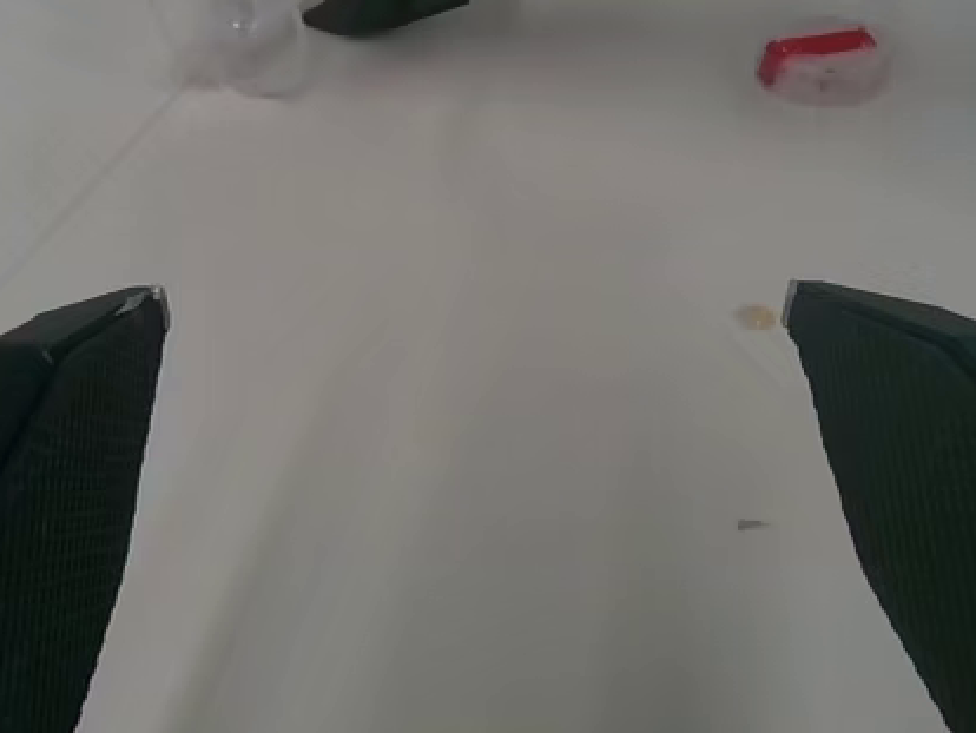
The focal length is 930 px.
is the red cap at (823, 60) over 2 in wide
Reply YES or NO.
NO
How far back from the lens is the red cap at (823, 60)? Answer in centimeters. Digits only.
28.5
